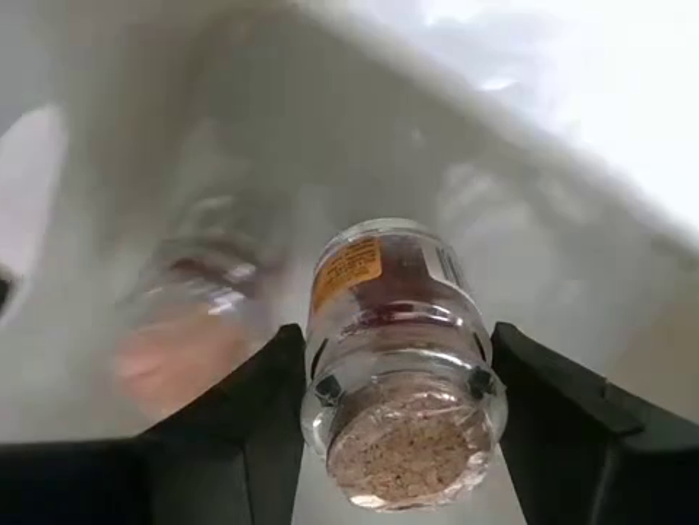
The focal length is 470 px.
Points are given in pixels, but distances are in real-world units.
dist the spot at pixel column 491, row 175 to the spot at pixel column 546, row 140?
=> Straight line: 2.0 centimeters.
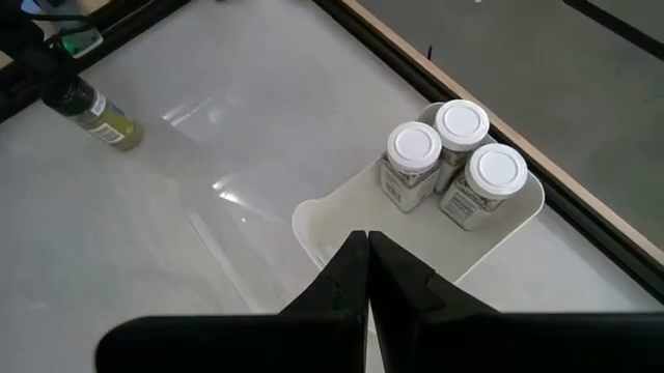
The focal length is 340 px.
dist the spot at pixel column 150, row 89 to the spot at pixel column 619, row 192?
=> Straight line: 147.9 centimeters.
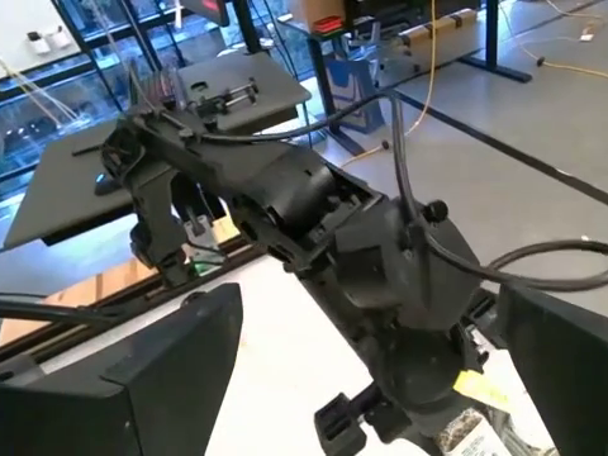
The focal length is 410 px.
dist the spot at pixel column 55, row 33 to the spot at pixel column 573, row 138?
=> Straight line: 345.2 centimeters.
